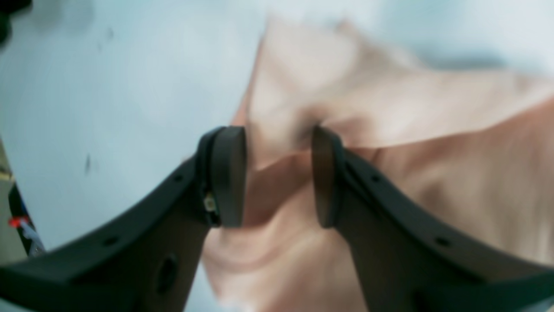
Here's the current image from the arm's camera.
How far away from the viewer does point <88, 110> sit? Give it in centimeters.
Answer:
Approximately 24.0 centimeters.
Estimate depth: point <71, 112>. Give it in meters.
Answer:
I'd estimate 0.245 meters.
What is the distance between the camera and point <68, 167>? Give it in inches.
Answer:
9.5 inches, roughly.
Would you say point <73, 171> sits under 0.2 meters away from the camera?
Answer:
No
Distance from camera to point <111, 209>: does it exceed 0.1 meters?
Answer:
Yes
